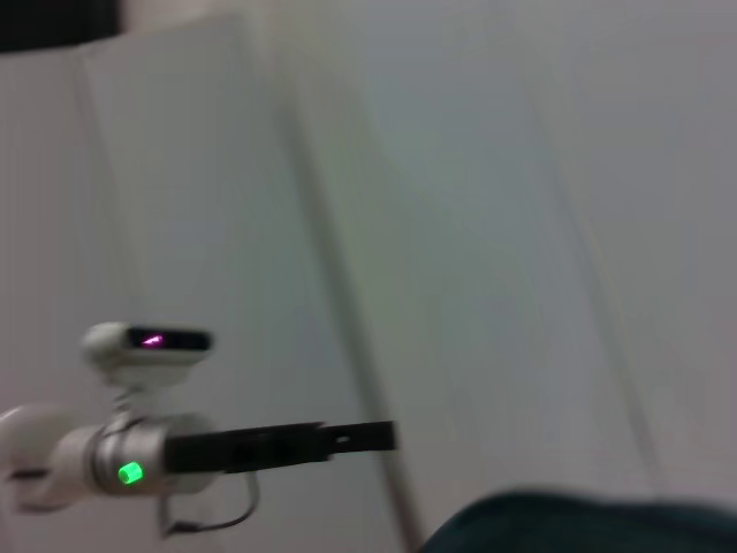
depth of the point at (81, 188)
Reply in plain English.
The point at (81, 188) appears at a camera distance of 1121 millimetres.
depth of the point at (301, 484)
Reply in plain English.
The point at (301, 484) appears at a camera distance of 1184 millimetres.
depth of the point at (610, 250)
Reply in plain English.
The point at (610, 250) appears at a camera distance of 587 millimetres.
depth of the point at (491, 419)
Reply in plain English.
The point at (491, 419) appears at a camera distance of 830 millimetres.
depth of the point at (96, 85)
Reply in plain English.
The point at (96, 85) appears at a camera distance of 1120 millimetres.
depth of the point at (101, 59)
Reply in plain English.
The point at (101, 59) appears at a camera distance of 1119 millimetres.
